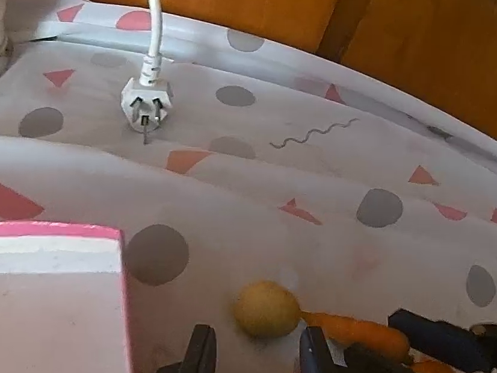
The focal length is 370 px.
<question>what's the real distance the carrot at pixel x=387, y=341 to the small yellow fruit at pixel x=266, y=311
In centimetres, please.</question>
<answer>6.0 centimetres.</answer>
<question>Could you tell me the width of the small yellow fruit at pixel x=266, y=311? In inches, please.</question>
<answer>1.1 inches.</answer>
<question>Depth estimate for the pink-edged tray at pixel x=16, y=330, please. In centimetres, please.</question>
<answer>12.9 centimetres.</answer>
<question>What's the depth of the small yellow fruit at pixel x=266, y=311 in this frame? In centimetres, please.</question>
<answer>15.2 centimetres.</answer>
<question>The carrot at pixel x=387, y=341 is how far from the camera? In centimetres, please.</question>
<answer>16.0 centimetres.</answer>
